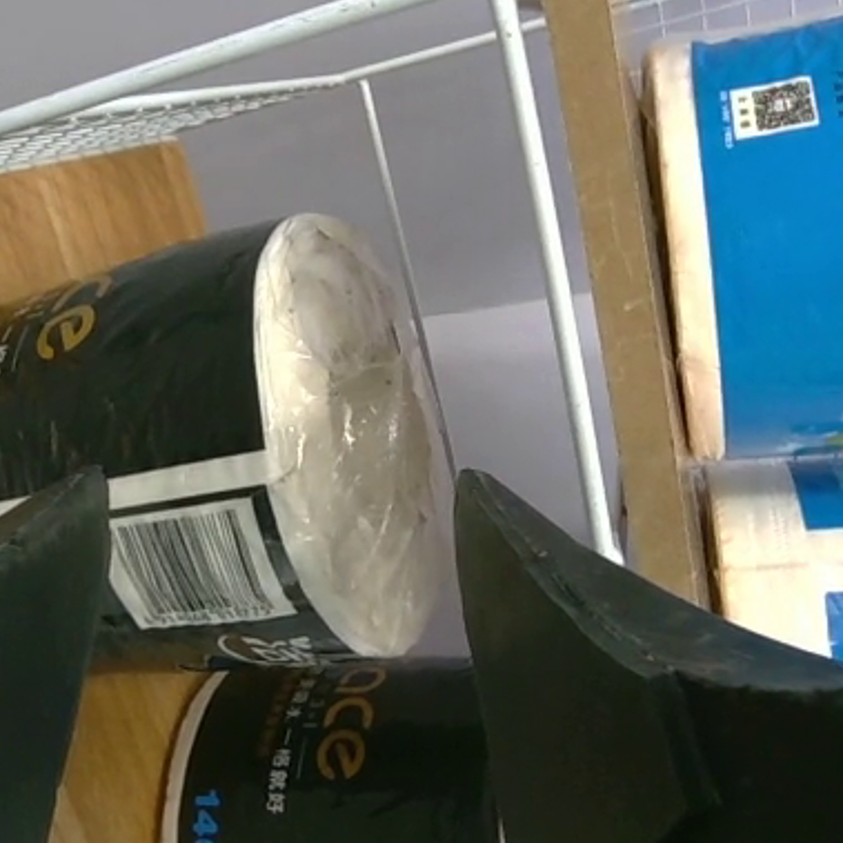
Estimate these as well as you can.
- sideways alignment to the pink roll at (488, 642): Pink roll not visible
- black roll (x, y): (161, 432)
